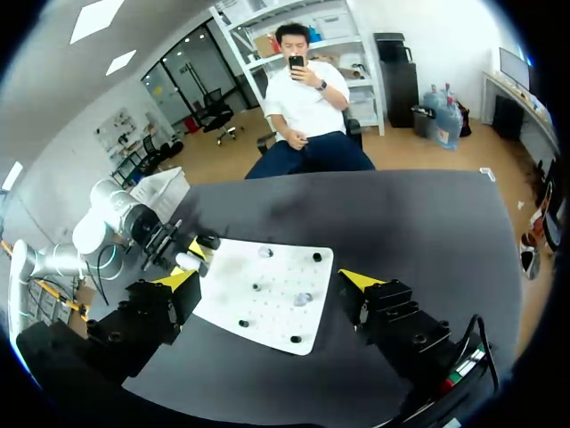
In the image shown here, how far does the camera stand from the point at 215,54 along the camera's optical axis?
277.4 centimetres

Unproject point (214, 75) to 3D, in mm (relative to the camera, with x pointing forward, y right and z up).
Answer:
(3177, -1295, 2848)

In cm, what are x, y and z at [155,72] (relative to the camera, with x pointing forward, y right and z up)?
(317.0, -305.8, 347.4)

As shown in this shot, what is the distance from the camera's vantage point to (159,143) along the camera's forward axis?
4.283m

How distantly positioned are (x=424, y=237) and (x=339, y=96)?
3.200 feet

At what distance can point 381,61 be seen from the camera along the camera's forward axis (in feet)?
3.898

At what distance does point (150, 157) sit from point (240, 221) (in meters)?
3.574

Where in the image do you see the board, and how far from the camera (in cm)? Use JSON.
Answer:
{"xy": [268, 312], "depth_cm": 23.8}

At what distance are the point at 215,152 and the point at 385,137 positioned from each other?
242.3 centimetres

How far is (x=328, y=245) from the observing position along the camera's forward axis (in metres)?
0.280

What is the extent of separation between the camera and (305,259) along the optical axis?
0.897ft

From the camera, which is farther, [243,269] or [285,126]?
[285,126]

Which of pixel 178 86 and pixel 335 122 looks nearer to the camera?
pixel 335 122

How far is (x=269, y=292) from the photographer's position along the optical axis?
258mm

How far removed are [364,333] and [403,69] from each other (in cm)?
203.7

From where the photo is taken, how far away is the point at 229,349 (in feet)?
0.712

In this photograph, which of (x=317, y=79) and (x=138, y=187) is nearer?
(x=138, y=187)

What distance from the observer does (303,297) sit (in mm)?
222
